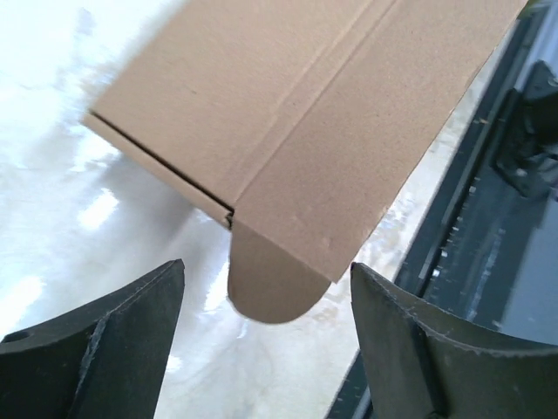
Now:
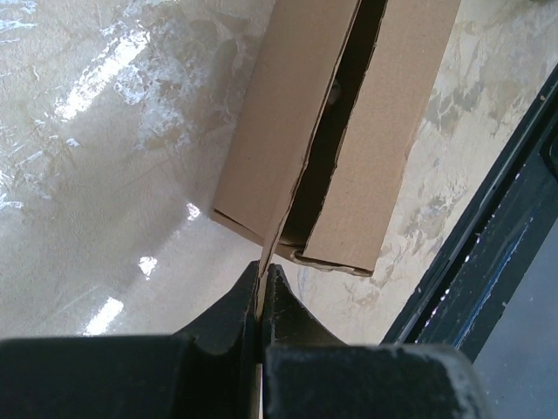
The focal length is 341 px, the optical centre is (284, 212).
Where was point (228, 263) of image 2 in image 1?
hidden
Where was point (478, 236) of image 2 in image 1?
[443, 249]
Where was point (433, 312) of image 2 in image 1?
hidden
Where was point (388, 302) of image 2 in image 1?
[350, 319]
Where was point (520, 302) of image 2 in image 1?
[517, 322]
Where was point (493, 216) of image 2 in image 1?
[455, 228]
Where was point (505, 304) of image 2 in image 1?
[497, 323]
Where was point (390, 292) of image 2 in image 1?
[350, 308]
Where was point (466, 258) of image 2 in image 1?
[435, 273]
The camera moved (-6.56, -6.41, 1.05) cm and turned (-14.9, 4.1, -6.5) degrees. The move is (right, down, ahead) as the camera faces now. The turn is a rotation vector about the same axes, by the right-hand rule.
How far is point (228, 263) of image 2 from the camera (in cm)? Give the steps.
In image 1: hidden, so can't triangulate
Depth by eye ≈ 22.6 cm
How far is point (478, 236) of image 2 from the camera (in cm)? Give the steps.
In image 1: (443, 249)
Lens distortion: small
Corrected for the turn = (443, 249) rotated by (14.9, -4.1, 6.5) degrees = (414, 176)
Shift in x = 414 − 478 = -64 px
Pixels from centre = 414 − 284 = 130 px
Depth = (focal length × move right − pixels from centre × move ahead) / shift = (341 × (-6.56) − 130 × 1.05) / (-64) = (-2236.96 − 136.5) / (-64) = -2373.46 / (-64) = 37.1 cm
